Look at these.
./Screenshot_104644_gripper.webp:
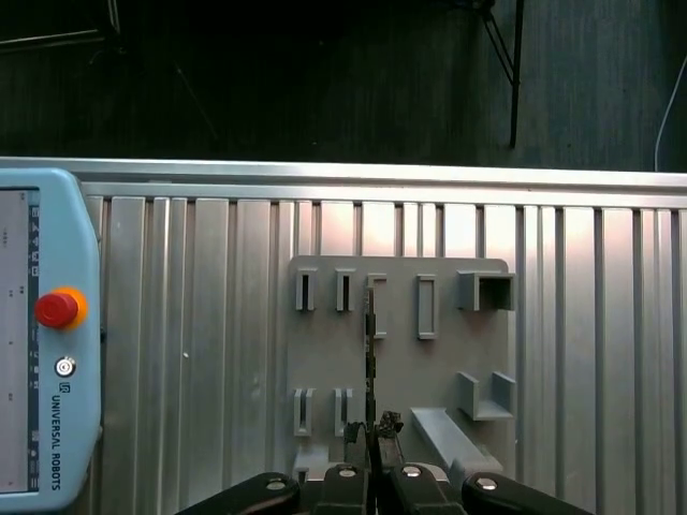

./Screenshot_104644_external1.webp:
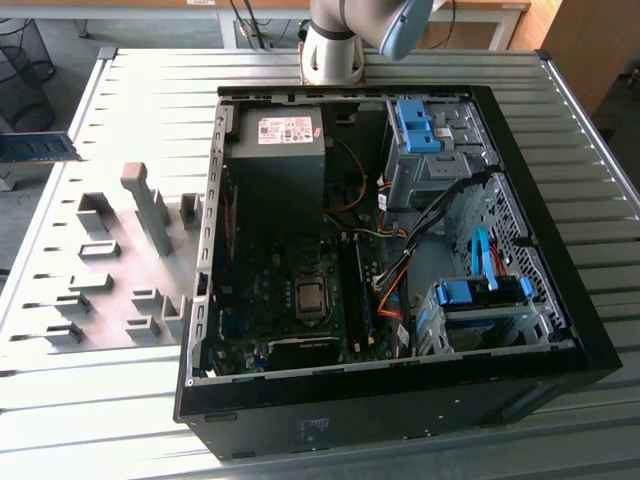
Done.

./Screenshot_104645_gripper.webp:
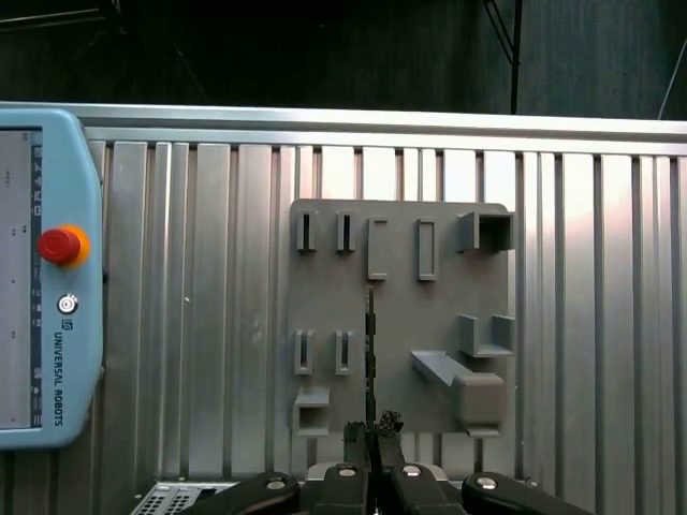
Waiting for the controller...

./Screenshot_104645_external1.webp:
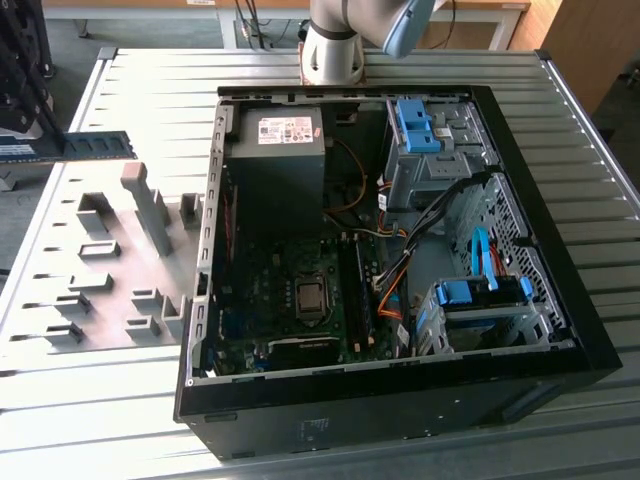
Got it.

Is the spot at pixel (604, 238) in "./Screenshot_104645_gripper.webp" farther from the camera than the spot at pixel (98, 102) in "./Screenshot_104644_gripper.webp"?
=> No
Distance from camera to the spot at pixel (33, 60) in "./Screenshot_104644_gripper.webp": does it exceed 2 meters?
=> No
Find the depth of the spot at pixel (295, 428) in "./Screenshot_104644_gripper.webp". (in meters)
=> 0.370 meters
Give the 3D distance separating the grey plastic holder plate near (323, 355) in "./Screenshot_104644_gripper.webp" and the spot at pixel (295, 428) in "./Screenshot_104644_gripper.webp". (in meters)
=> 0.068 meters
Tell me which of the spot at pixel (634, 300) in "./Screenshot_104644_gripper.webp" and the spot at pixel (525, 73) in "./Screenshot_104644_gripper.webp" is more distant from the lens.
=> The spot at pixel (525, 73) in "./Screenshot_104644_gripper.webp"
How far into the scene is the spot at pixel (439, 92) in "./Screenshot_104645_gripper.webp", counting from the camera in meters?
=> 1.251 meters
